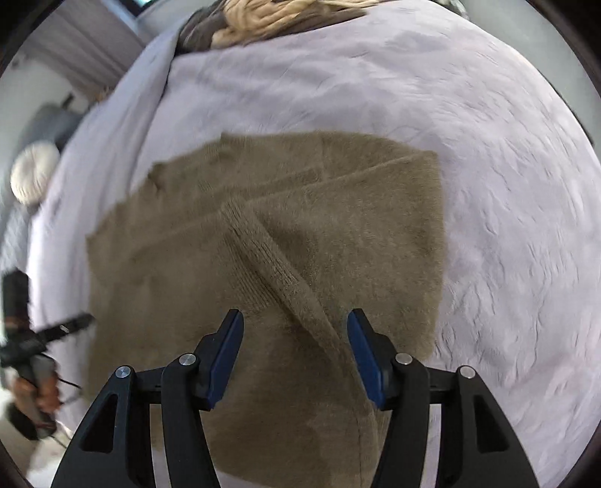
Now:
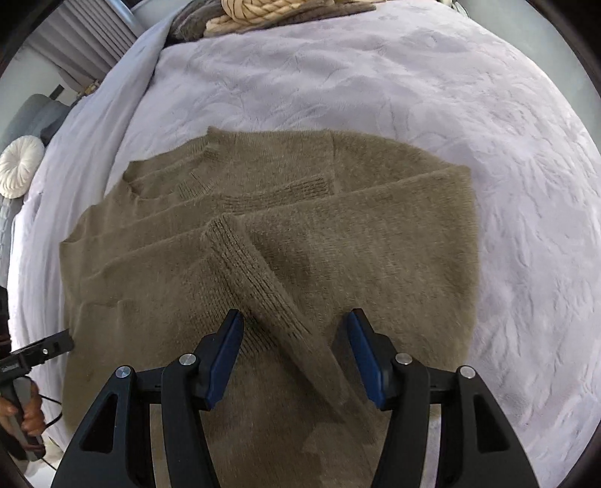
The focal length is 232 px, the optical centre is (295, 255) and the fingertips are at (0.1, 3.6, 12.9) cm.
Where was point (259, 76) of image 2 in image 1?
[262, 87]
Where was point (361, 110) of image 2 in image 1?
[346, 112]
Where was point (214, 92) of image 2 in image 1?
[224, 101]
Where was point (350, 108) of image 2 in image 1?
[337, 111]
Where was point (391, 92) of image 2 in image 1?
[371, 95]
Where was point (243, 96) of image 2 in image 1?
[249, 105]
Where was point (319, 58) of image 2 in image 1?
[312, 69]
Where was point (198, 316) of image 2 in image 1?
[215, 282]
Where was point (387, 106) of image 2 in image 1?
[367, 108]
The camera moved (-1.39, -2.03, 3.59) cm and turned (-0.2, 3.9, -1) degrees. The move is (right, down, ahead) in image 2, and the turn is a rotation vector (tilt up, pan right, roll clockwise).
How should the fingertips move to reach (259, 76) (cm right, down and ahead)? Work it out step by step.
Match in image 1: (262, 87)
Lens distortion: too large to triangulate
Estimated depth ≈ 17.8 cm
Right of the camera ≈ -3.6 cm
Down from the camera ≈ -18.0 cm
Offset = (right, down, depth) - fingertips = (-3.6, -18.0, 17.8) - (0.1, 3.6, 12.9) = (-3.7, -21.6, 4.9) cm
If I closed now, would that point be between the fingertips? no
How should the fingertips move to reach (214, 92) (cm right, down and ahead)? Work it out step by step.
Match in image 1: (224, 101)
Lens distortion: too large to triangulate
Estimated depth ≈ 19.5 cm
Right of the camera ≈ -8.9 cm
Down from the camera ≈ -17.9 cm
Offset = (right, down, depth) - fingertips = (-8.9, -17.9, 19.5) - (0.1, 3.6, 12.9) = (-9.0, -21.5, 6.6) cm
If I closed now, would that point be between the fingertips? no
